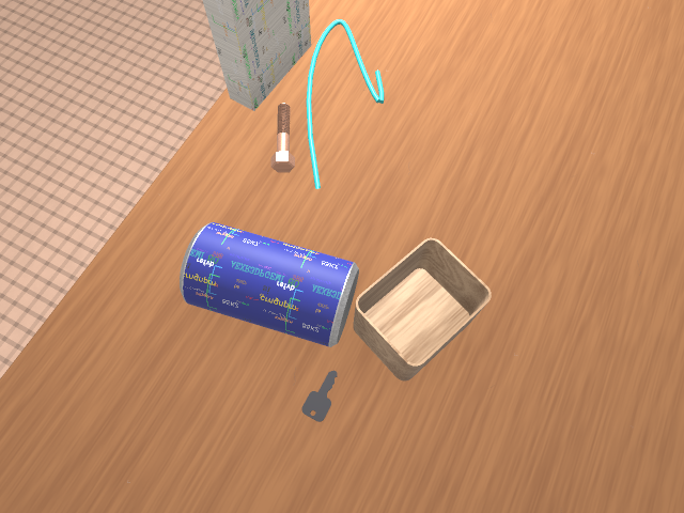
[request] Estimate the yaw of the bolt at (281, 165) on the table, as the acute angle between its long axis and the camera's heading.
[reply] Roughly 3 deg.
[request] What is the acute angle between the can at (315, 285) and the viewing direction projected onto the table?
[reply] Roughly 75 deg.
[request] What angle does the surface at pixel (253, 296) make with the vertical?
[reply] Roughly 51 deg.
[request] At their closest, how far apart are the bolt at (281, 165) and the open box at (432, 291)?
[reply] Roughly 14.0 centimeters.
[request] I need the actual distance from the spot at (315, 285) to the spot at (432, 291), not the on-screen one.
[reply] Roughly 11.5 centimeters.
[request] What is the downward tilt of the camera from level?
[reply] Roughly 67 deg.
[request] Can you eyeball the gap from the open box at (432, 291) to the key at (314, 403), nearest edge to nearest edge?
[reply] Roughly 3.2 centimeters.
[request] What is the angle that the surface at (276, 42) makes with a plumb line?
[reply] Roughly 0 deg.
